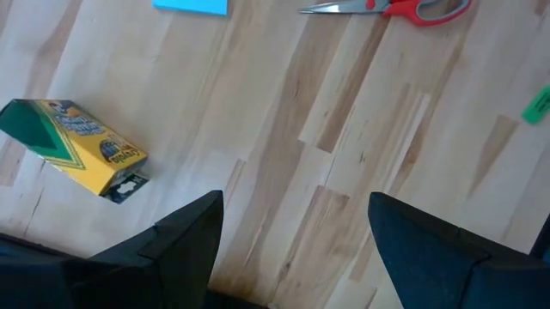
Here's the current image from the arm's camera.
[request] How far forward is the yellow-green crayon box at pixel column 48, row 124, measured from the fingertips along where the gripper points? (Unit: meters) No need to be exact.
[reply] Approximately 0.13 meters.
[request] Sideways adjustment for the yellow-green crayon box? (Unit: meters) No need to be exact.
[reply] Left 0.20 meters.
